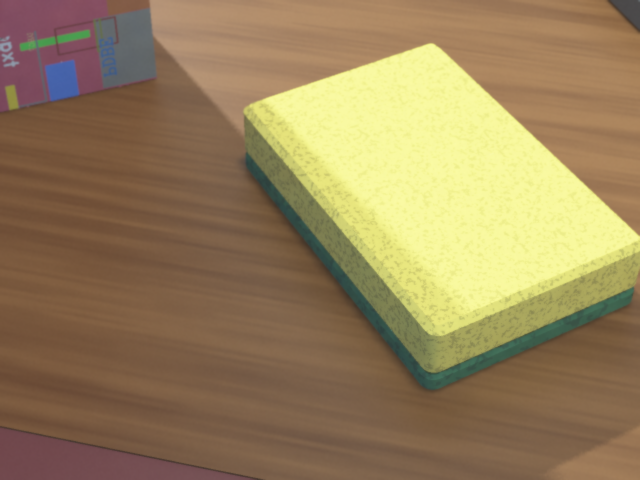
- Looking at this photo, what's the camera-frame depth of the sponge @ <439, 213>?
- Somewhere near 37.6 cm.
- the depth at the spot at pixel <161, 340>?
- The spot at pixel <161, 340> sits about 37.4 cm away.
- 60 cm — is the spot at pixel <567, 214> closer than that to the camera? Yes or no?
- Yes
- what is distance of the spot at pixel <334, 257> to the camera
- About 38.5 cm.
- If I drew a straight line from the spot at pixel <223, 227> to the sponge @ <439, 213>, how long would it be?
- About 7.0 cm apart.
